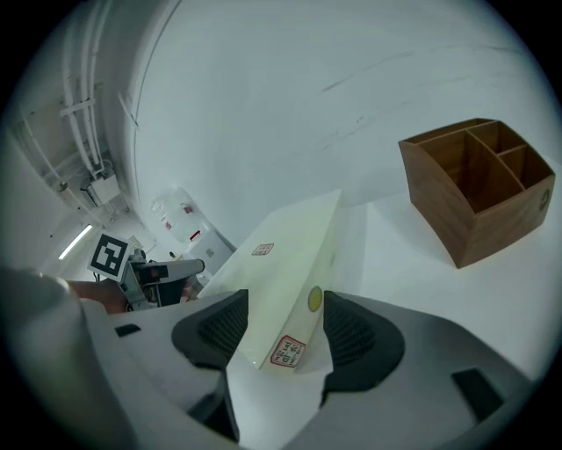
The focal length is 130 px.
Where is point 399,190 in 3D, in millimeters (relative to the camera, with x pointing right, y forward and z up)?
(437, 382, 123)

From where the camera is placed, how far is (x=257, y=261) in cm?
19.1

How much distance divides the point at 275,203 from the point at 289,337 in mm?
594

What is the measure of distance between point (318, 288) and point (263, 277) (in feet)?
0.232

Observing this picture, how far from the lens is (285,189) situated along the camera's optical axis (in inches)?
23.13

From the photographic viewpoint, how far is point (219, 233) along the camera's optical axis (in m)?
1.107

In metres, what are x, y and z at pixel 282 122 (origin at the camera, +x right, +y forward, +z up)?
(0.004, 0.416, 0.370)

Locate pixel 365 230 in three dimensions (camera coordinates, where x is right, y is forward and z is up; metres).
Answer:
(0.164, 0.231, -0.014)

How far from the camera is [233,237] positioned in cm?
105.1

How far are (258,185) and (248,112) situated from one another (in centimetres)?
32.8

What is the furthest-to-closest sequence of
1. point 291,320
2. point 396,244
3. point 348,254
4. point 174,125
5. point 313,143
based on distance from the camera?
point 174,125 > point 313,143 > point 348,254 > point 396,244 > point 291,320

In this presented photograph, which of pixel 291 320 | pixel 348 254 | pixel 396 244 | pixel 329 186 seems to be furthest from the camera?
pixel 329 186

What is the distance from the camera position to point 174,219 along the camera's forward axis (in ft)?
2.940

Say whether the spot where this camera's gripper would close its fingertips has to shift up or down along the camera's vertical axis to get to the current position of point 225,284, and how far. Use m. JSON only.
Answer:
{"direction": "down", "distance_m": 0.037}

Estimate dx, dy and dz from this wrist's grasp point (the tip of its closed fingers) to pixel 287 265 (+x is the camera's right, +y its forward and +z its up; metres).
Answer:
(0.016, 0.075, -0.007)

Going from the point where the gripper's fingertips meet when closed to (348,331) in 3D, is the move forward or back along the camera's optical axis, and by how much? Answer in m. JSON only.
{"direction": "back", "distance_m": 0.048}

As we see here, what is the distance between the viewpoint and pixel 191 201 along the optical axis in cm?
98.8

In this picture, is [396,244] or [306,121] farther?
[306,121]

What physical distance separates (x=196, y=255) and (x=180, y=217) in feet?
1.114

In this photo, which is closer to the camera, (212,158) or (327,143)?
(327,143)

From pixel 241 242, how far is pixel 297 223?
2.915ft

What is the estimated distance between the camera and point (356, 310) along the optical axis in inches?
2.28

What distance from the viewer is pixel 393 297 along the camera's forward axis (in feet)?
0.385

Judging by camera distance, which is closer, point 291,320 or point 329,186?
point 291,320

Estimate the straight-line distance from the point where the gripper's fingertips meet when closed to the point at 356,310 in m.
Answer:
0.069

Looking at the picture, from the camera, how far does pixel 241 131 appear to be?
48.8 centimetres

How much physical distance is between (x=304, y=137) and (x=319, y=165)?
4.61 inches
